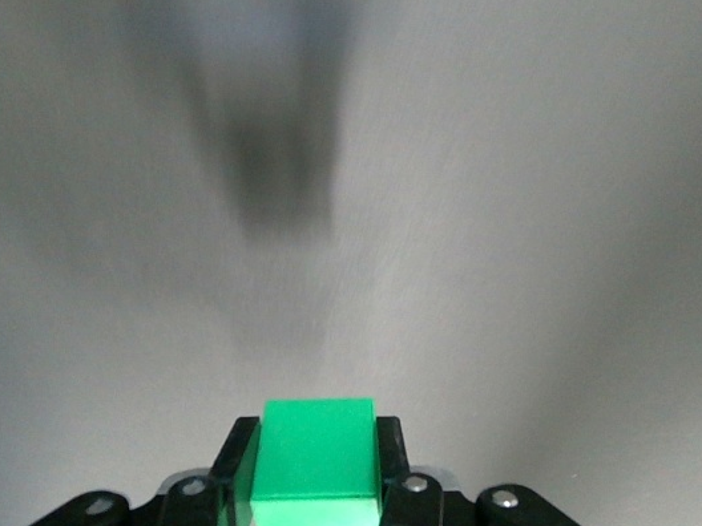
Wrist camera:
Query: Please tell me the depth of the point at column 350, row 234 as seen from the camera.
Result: 216 mm
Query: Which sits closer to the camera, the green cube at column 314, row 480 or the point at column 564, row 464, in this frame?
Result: the green cube at column 314, row 480
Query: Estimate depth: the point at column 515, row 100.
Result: 185 mm
